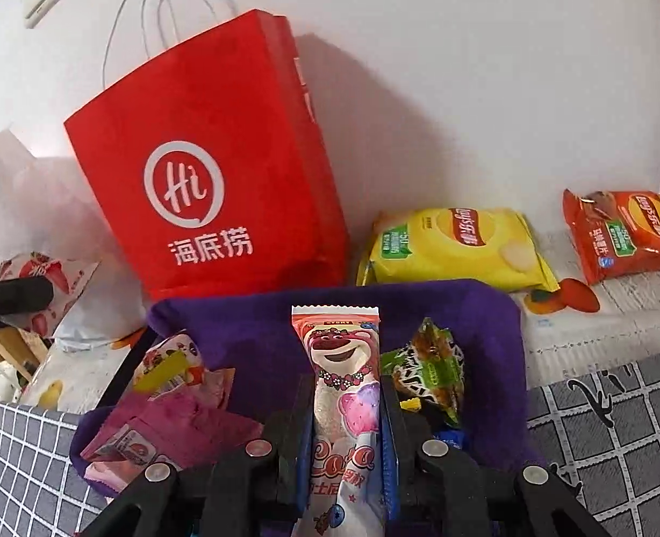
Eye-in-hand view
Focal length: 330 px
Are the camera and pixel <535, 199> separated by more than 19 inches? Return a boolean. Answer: false
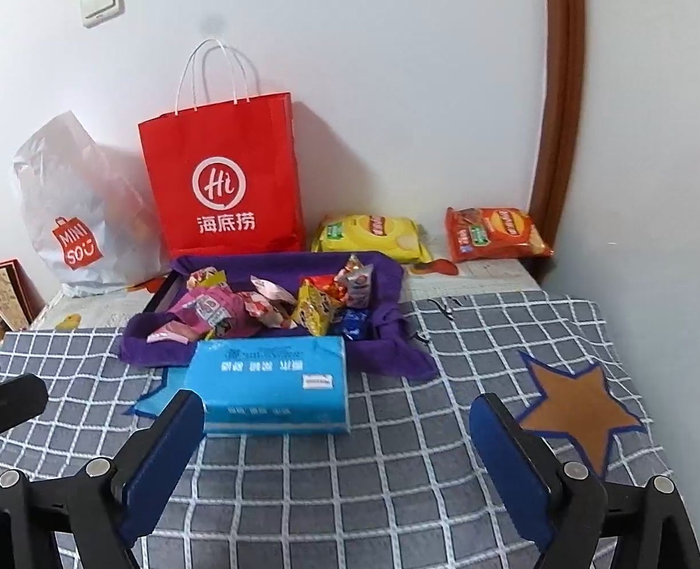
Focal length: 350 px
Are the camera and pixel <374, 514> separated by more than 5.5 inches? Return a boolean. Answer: true
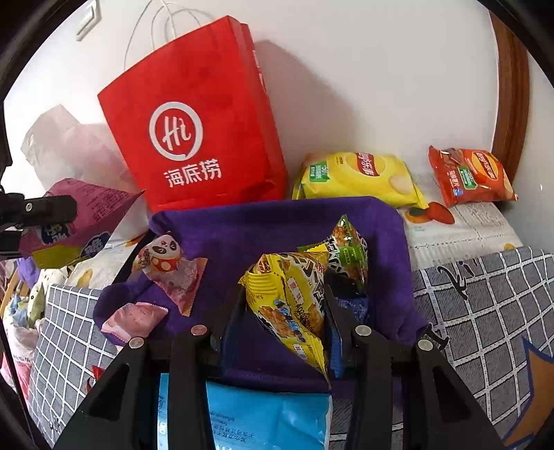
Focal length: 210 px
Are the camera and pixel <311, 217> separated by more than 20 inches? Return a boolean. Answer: false
